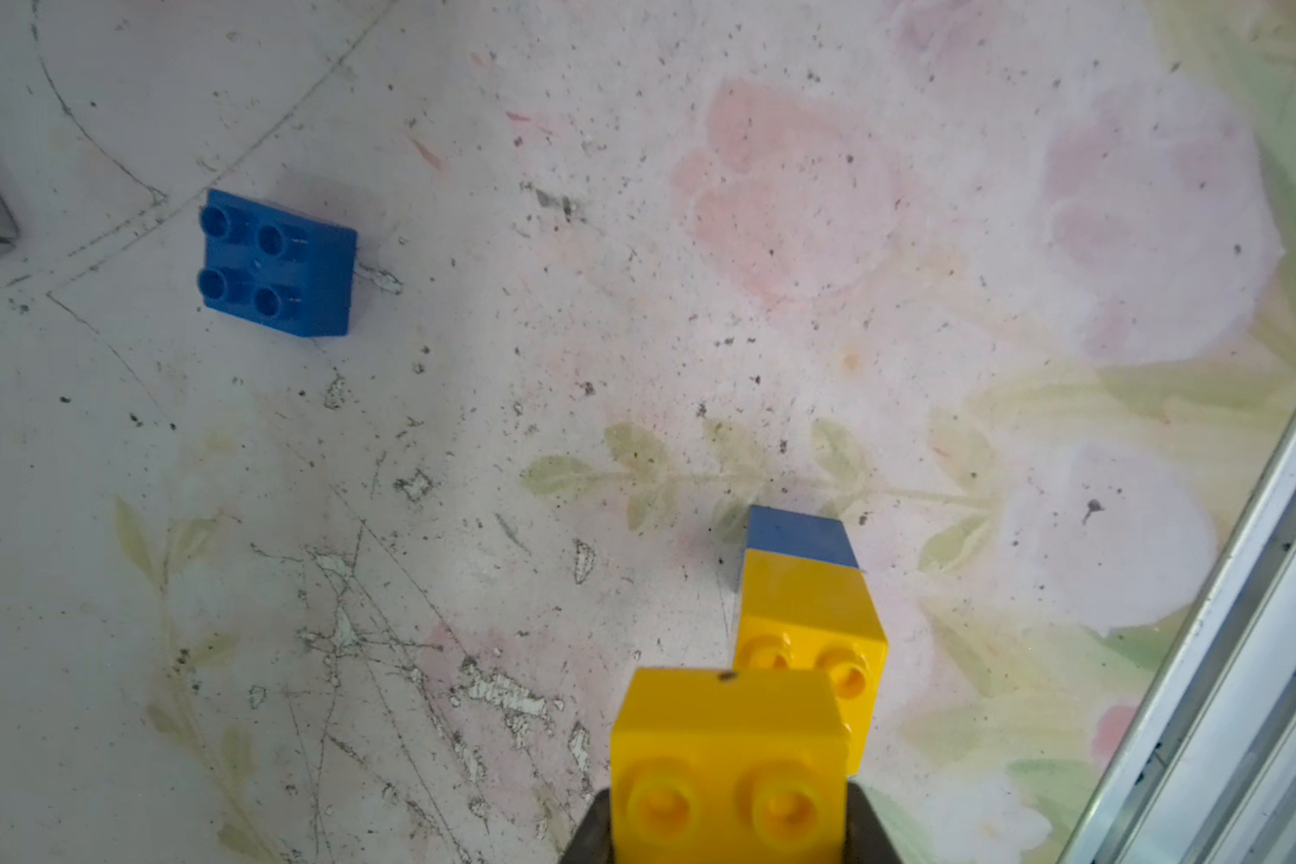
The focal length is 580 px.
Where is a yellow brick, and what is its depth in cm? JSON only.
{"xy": [730, 746], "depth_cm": 7.6}
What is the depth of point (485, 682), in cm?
22.0
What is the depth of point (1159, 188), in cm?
16.6
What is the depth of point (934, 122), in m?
0.165
